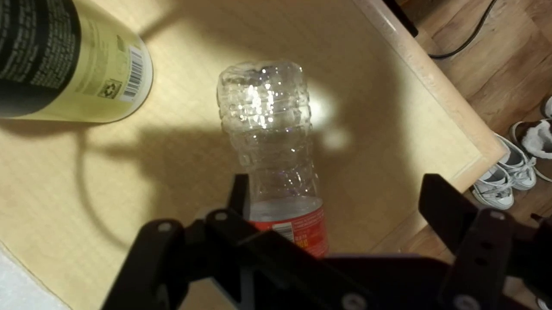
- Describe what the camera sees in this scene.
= A clear plastic bottle with a red label lies on a light tan tabletop, with the black gripper around its lower end. A yellow-green container with a black label and a barcode is at the upper left. Beyond the table's edge, shoes and a dark cable can be seen on a wood-look floor.
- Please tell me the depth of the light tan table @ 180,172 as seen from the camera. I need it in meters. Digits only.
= 0.281
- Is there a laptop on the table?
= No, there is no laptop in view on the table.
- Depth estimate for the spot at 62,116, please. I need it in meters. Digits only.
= 0.196
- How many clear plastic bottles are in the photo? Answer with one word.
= One
